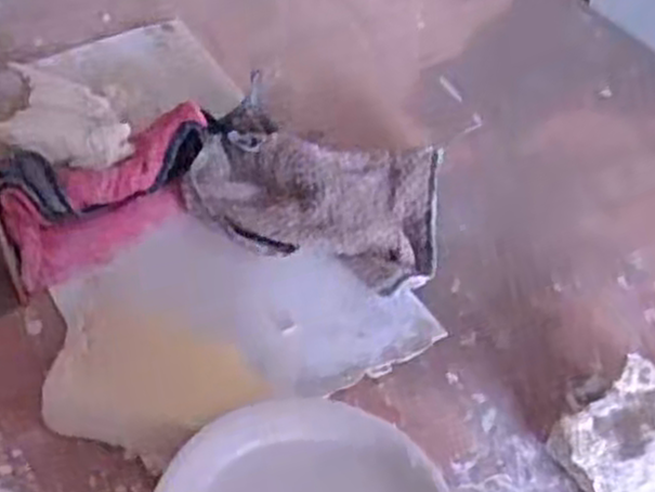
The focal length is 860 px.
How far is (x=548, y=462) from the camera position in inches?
22.49

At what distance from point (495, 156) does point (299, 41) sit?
8.87 inches

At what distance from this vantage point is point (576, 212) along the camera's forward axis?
0.710 m

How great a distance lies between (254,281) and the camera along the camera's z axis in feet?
2.073

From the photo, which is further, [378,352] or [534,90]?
[534,90]

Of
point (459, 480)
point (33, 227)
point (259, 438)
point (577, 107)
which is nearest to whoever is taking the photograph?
point (259, 438)

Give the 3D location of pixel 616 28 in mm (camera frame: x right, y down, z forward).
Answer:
(286, -215, 880)

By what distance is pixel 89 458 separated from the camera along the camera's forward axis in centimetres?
54.9

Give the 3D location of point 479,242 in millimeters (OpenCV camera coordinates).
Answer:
(119, -3, 686)

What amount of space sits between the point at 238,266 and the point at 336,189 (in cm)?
9.5

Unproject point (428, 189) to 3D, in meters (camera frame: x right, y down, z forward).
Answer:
(0.079, -0.045, 0.687)

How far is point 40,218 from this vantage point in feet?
2.058

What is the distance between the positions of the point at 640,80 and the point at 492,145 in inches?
7.31

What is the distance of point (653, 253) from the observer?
690 millimetres

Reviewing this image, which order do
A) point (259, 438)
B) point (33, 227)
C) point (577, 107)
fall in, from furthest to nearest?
1. point (577, 107)
2. point (33, 227)
3. point (259, 438)

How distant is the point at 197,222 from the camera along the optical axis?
2.119ft

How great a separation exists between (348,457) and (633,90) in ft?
1.631

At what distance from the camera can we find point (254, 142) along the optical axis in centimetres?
68.5

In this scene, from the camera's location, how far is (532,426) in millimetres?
592

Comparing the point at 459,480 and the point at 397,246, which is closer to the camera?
the point at 459,480

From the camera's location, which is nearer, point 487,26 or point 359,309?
point 359,309

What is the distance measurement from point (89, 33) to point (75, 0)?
0.047 metres

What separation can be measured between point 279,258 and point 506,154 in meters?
0.238
